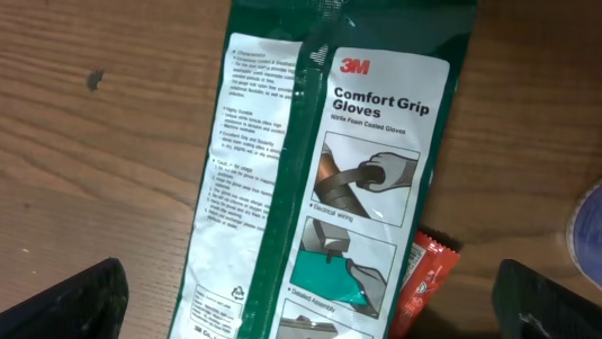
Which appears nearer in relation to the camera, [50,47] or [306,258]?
[306,258]

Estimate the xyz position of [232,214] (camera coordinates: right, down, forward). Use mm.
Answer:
(-41, 27, 222)

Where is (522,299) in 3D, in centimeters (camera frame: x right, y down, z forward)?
(4.9, 2.8, 7.9)

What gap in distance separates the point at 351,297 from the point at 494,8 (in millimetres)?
174

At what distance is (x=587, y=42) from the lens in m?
0.189

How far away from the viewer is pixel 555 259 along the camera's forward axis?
20.7cm

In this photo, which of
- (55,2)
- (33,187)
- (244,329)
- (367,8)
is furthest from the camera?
(33,187)

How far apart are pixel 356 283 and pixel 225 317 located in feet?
0.277

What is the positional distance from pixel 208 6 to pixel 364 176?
14.5cm

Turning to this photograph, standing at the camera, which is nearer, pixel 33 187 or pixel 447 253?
pixel 447 253

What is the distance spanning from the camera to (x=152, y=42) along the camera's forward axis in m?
0.238

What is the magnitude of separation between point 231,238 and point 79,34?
0.575 ft

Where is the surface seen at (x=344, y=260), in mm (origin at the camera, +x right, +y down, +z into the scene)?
(23, 47, 191)

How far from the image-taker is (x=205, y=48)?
0.759ft

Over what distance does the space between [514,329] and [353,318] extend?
114mm

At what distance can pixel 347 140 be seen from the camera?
0.632 feet

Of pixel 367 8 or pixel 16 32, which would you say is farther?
pixel 16 32

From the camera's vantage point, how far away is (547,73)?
195 mm

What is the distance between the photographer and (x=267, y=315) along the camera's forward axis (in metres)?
0.208

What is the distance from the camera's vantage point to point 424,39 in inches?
7.17

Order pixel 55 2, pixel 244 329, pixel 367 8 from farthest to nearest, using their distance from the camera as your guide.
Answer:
pixel 55 2
pixel 244 329
pixel 367 8

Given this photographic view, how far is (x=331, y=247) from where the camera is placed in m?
0.194
